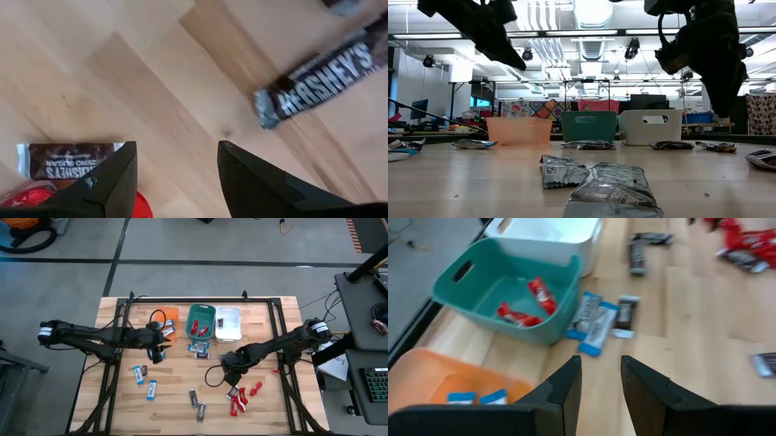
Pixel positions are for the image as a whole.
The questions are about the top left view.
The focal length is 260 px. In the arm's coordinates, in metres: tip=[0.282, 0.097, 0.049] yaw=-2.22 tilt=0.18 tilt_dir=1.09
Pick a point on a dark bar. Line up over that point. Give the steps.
Dark bar: at (68, 160)
Going straight down, the gripper lands at: (192, 108)
Offset right in the picture ≈ -0.078 m
Offset up in the picture ≈ -0.036 m
Picture right, in the arm's axes = (cos(yaw), sin(yaw)) = (cos(-2.22), sin(-2.22)) = (-0.605, -0.797)
Picture up, in the arm's axes = (-sin(yaw), cos(yaw)) = (0.797, -0.605)
Move = offset right × picture right + offset up × picture up = -0.078 × (-0.605, -0.797) + (-0.036) × (0.797, -0.605) = (0.018, 0.084) m
Target = tip + move = (0.282, 0.097) + (0.018, 0.084) = (0.300, 0.181) m
Distance to move = √(0.018² + 0.084²) = 0.086 m
Lined up before the move (within 0.02 m)? 0.086 ≥ 0.02, so no
